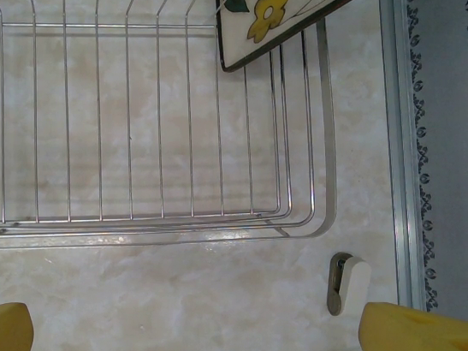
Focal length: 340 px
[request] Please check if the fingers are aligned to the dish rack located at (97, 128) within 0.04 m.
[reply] no
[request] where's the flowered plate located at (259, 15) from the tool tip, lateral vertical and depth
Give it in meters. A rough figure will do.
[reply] 0.06 m right, 0.08 m up, 0.27 m forward
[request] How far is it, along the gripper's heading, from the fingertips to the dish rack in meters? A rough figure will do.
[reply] 0.28 m
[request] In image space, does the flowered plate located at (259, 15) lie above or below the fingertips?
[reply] above
